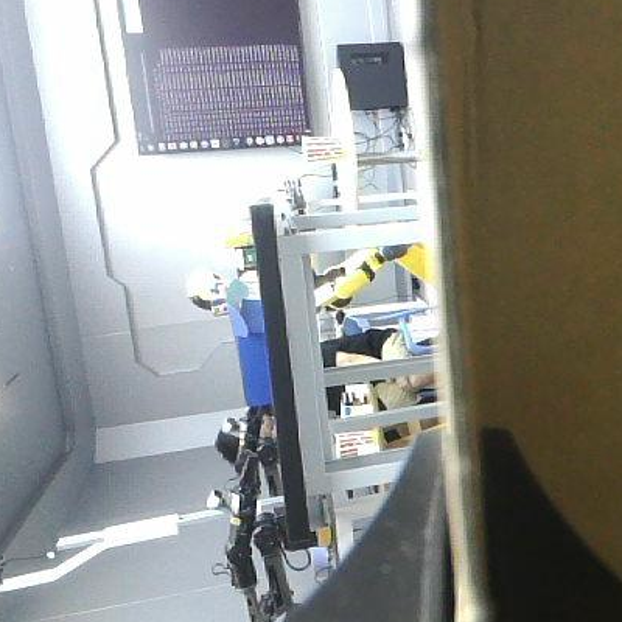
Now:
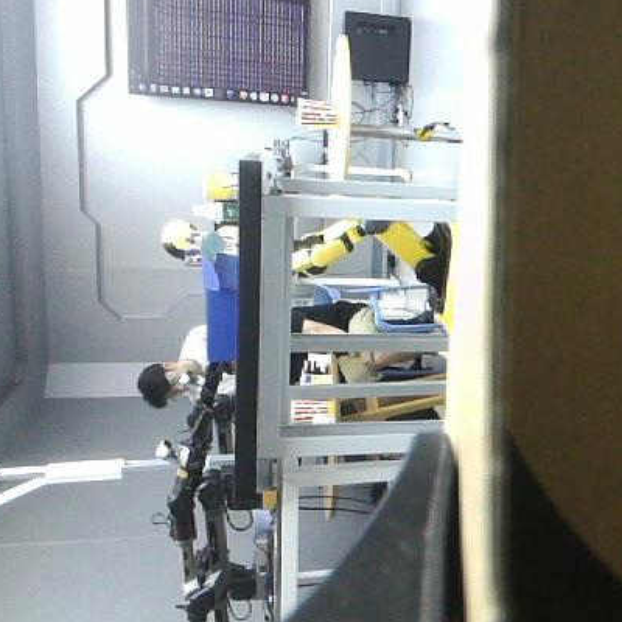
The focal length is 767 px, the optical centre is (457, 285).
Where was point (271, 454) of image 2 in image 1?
[319, 491]
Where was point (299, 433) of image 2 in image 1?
[346, 465]
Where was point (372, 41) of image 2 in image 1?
[368, 70]
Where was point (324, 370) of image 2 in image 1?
[363, 401]
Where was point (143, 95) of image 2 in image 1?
[153, 155]
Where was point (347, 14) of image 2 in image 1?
[339, 48]
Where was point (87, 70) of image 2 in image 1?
[96, 139]
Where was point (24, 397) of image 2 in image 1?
[75, 465]
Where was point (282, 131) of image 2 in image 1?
[291, 171]
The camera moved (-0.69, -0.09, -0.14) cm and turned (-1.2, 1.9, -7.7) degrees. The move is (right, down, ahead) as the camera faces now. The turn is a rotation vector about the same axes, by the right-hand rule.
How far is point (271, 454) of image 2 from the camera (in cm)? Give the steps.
Same point in image 1: (319, 491)
Lens distortion: small
Corrected for the turn = (319, 491) rotated by (1.2, -1.9, 7.7) degrees = (268, 453)
Shift in x = 268 - 271 = -3 px, too small to triangulate
Depth by eye ≈ 162.9 cm
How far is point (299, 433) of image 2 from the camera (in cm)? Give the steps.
Same point in image 1: (346, 465)
Lens distortion: small
Corrected for the turn = (346, 465) rotated by (1.2, -1.9, 7.7) degrees = (298, 431)
Shift in y = 431 - 433 = -2 px, too small to triangulate
Depth by eye ≈ 166.6 cm
